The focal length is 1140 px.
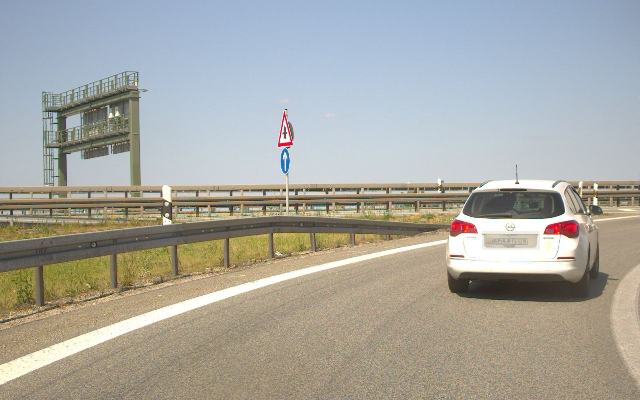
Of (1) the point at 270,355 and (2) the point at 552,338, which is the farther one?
(2) the point at 552,338

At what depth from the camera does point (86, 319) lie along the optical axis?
10.9 metres

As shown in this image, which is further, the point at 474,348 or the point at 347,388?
the point at 474,348

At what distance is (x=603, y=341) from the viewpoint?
34.9 feet

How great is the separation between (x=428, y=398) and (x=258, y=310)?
15.0ft

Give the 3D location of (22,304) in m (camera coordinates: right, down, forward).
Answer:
(-3.22, 1.17, 12.43)

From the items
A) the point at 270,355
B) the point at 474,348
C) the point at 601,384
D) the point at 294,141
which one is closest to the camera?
the point at 601,384

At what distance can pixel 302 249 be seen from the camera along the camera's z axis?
21788 mm

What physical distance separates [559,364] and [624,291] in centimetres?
590

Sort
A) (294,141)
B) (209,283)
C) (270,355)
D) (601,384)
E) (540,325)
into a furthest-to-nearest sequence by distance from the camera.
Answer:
(294,141) > (209,283) > (540,325) > (270,355) > (601,384)

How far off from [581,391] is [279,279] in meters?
7.59

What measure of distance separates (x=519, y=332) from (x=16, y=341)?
15.7 feet

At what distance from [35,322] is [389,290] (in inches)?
205

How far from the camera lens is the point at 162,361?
8.85m

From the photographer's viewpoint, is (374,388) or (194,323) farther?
(194,323)

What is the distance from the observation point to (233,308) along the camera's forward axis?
1237cm

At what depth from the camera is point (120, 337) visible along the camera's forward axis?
10006 mm

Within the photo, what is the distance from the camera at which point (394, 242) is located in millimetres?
23248

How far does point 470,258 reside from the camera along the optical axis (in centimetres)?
1345

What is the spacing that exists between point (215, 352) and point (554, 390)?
2.82m

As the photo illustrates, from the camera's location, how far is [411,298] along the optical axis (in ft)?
45.3

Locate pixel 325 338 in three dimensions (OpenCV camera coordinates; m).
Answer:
(0.07, 1.28, 10.38)

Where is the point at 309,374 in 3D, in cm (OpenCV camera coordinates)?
(-6, 134, 859)
